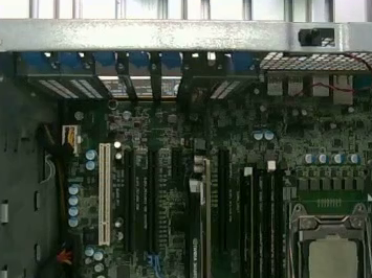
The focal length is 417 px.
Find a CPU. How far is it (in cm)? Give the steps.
Position in the image: (333, 260)
Edges: (308, 263), (357, 263)
Size in the image = 357 - 308 = 49 px
True size ≈ 4.4 cm
Depth = focal length × true size / size in the image = 417 × 4.4 / 49 = 37.4 cm
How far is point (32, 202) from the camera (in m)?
0.289
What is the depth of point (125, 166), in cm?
35.7
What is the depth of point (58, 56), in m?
0.243
